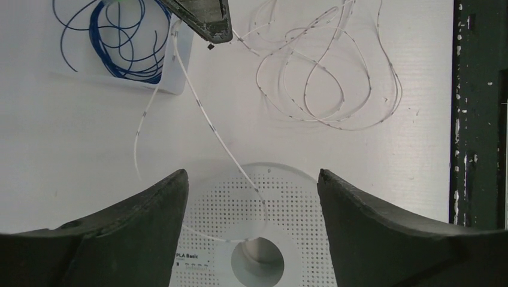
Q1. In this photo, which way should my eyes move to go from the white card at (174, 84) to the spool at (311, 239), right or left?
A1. right

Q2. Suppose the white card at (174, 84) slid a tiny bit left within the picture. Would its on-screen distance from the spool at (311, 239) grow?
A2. yes

